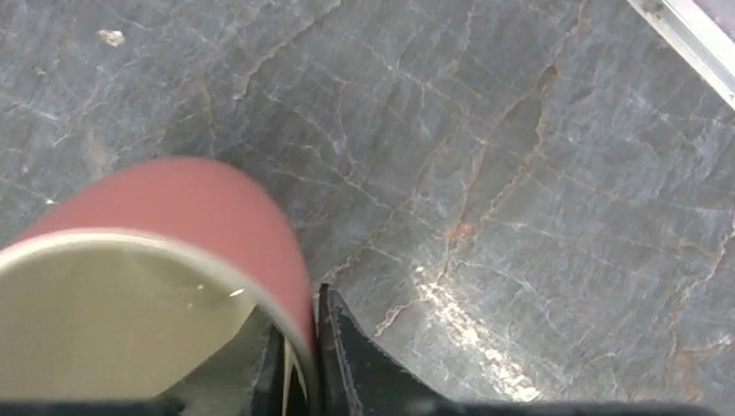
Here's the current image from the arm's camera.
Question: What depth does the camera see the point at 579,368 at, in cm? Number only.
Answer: 21.1

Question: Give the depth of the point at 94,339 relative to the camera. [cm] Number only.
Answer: 14.7

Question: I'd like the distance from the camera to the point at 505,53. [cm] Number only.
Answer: 21.5

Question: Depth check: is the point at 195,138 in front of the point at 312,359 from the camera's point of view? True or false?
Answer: False.

